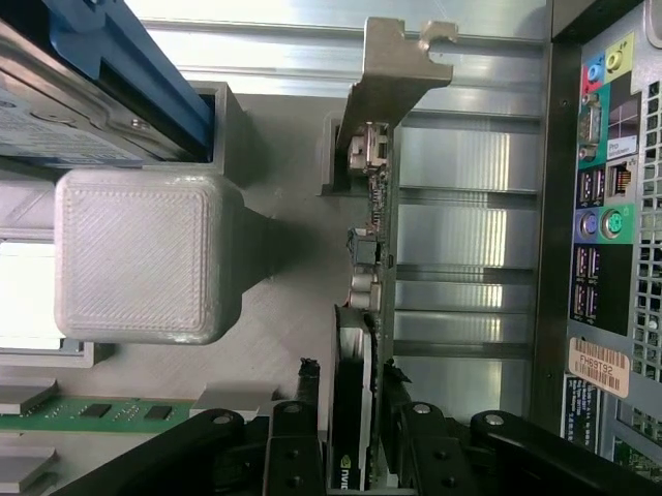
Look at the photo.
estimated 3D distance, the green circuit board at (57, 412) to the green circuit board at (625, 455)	265 mm
